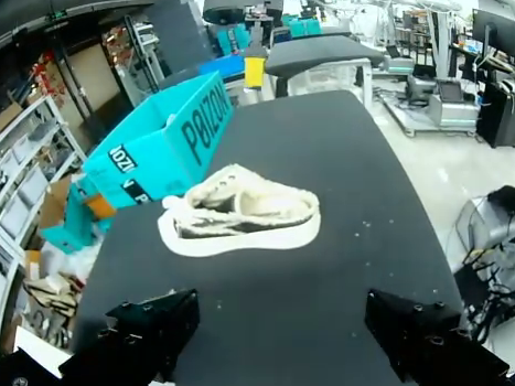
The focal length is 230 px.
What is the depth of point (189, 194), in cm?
33.1
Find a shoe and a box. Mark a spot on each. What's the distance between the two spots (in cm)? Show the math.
Shoe: at (260, 225), depth: about 30.7 cm
Box: at (158, 153), depth: about 38.9 cm
Gap in the image plane: about 24.3 cm
Depth gap = 38.9 - 30.7 = 8.2 cm
Total distance = sqrt(gap in the image plane^2 + depth gap^2) = sqrt(24.3^2 + 8.2^2) = 25.6 cm
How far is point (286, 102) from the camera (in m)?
0.682
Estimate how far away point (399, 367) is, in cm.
6.3
